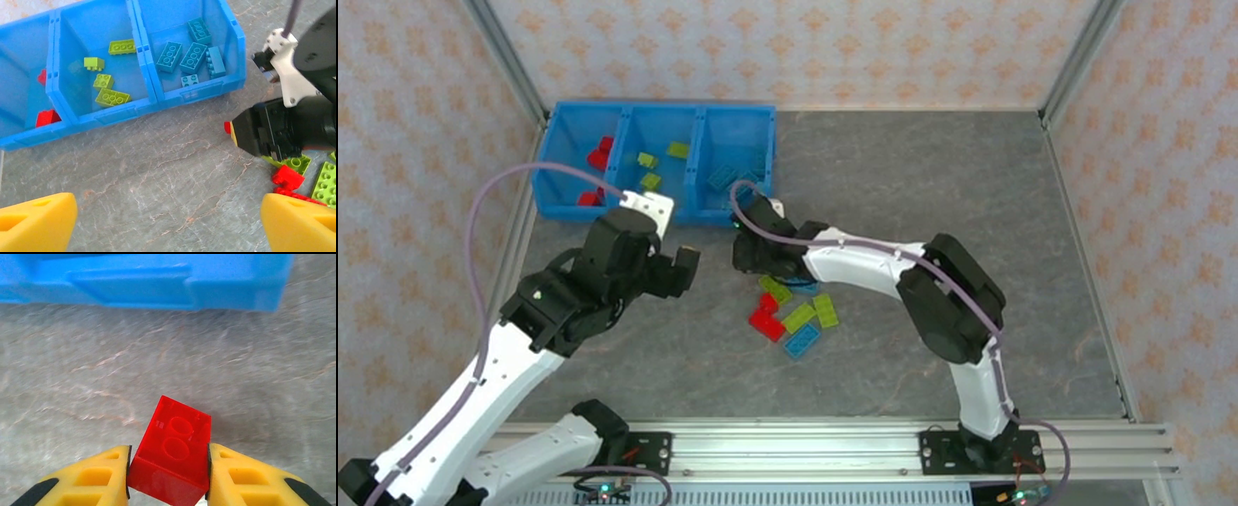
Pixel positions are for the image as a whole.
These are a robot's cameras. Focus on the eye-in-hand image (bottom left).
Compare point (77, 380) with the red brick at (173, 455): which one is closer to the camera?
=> red brick at (173, 455)
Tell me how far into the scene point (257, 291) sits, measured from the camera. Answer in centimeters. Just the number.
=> 8.9
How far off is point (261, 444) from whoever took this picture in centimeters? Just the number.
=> 12.3
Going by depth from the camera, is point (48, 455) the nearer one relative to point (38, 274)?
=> Nope
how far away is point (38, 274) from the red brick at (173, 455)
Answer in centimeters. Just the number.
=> 13.3
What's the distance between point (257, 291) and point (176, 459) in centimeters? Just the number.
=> 8.0
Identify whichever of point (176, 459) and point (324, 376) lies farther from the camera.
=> point (324, 376)
